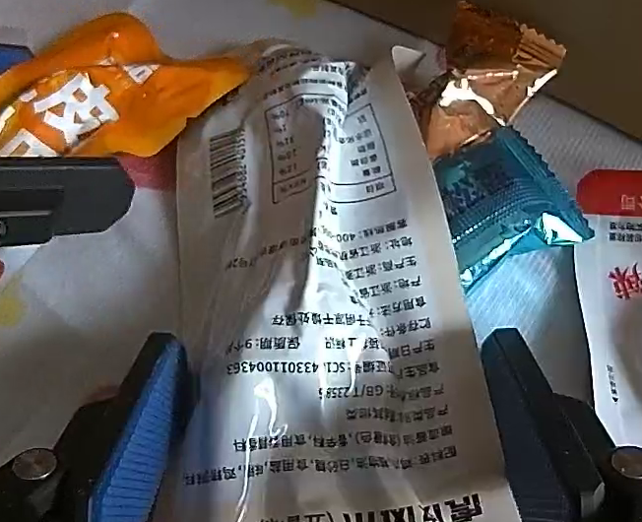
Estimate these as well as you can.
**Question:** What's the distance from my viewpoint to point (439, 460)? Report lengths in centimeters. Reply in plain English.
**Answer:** Looks like 9.9cm.

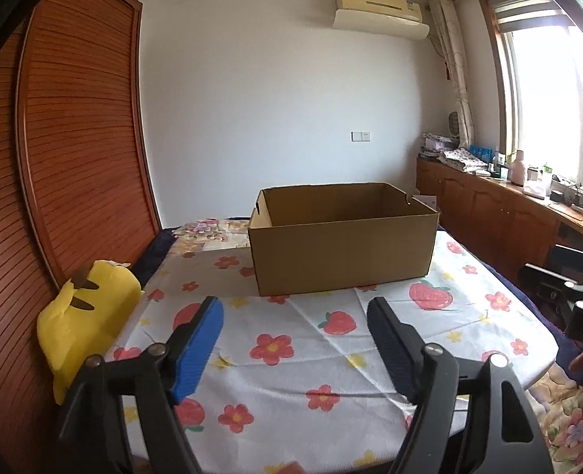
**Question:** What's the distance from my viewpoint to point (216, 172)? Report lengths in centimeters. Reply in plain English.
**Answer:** Looks like 190.2cm.

